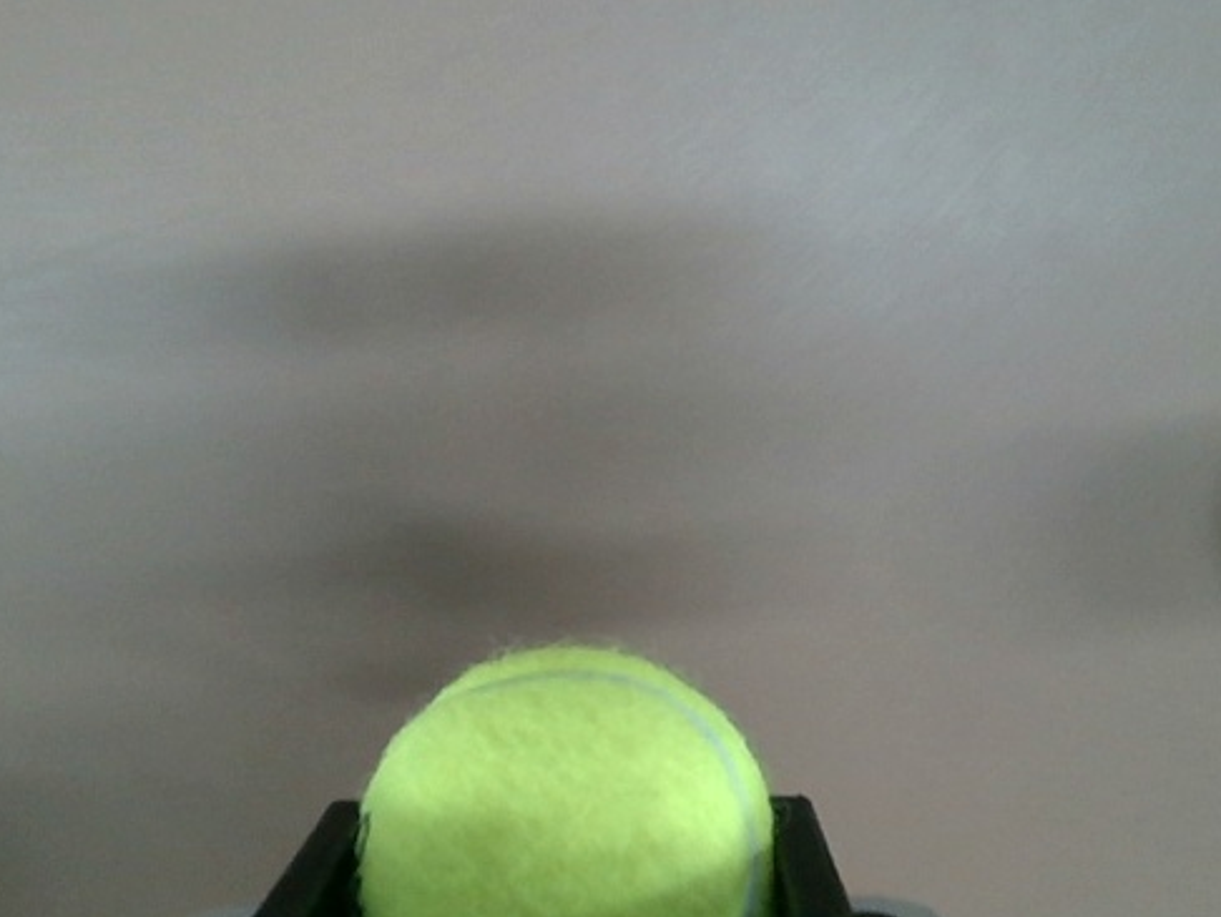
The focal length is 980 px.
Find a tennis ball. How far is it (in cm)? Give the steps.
Position in the image: (569, 832)
Edges: (360, 864), (770, 864)
Apparent size = 770 − 360 = 410 px
True size ≈ 5.6 cm
Depth = focal length × true size ÷ apparent size = 980 × 5.6 ÷ 410 = 13.4 cm
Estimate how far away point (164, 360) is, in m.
0.308
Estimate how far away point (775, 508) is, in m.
0.310
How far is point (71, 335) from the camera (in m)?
0.308
